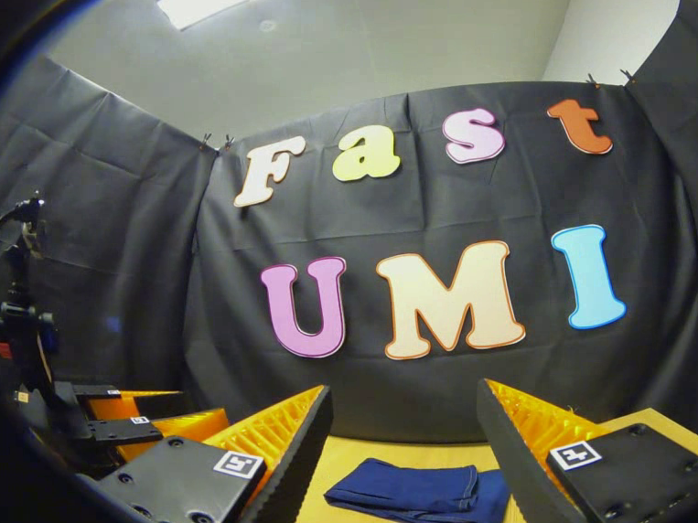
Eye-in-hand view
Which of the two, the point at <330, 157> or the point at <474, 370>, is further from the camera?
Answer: point at <330, 157>
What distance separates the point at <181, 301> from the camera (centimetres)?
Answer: 99.7
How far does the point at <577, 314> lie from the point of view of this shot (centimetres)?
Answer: 51.2
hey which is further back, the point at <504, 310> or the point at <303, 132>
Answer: point at <303, 132>
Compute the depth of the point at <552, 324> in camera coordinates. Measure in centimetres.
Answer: 53.4
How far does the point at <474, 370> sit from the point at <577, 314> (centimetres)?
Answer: 29.2
